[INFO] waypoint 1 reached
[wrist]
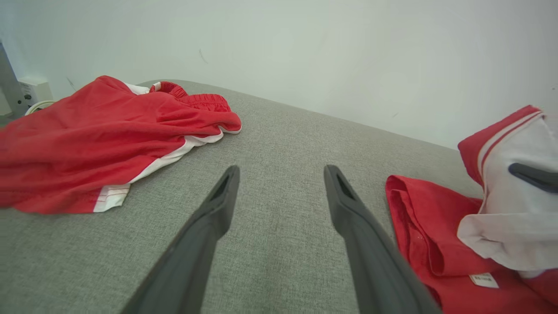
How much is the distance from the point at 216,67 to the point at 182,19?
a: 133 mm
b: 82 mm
a
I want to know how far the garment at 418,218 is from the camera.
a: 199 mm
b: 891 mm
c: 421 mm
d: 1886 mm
a
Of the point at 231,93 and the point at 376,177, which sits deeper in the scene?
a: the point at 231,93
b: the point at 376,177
a
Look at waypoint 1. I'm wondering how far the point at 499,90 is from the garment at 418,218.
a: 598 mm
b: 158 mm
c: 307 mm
a
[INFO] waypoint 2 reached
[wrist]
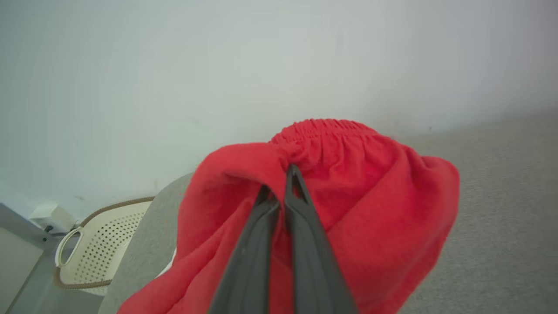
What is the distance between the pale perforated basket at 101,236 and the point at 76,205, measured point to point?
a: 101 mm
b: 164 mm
a
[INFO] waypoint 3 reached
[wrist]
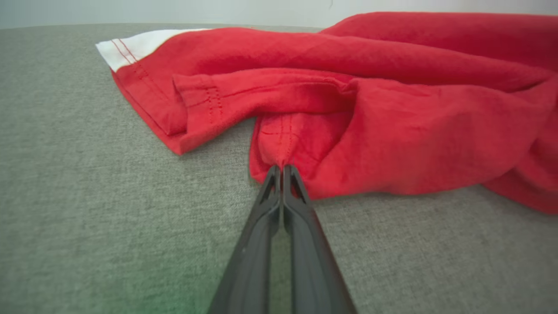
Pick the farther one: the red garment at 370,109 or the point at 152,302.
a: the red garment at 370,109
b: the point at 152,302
a
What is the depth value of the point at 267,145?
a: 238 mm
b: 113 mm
b
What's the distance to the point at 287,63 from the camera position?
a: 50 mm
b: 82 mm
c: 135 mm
c
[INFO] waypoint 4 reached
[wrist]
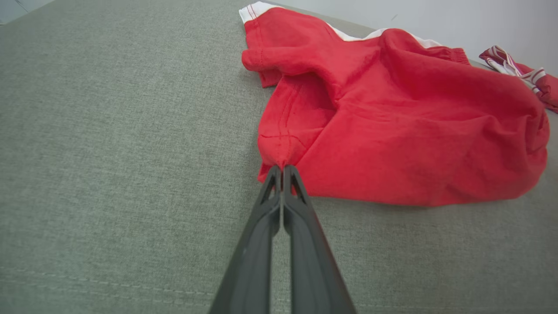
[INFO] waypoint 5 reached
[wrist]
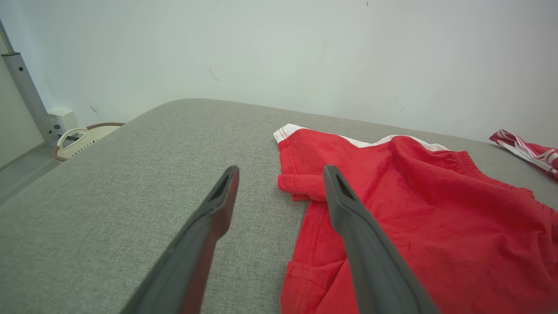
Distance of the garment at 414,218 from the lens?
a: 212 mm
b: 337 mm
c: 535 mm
a
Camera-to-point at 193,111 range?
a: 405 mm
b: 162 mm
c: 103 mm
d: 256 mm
a
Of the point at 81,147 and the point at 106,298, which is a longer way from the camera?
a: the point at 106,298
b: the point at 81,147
b
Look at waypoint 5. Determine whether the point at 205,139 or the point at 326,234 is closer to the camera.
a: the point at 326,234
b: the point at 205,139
a
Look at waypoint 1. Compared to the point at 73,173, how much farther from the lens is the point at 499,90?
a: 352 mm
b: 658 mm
a
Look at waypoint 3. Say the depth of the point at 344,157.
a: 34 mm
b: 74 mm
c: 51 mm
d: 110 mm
d
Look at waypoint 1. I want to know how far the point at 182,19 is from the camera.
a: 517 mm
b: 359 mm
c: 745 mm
a
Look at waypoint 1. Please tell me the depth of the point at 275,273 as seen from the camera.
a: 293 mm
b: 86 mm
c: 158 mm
c
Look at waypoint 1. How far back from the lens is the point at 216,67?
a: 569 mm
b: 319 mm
a
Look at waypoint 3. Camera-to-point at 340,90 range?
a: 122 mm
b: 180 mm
a
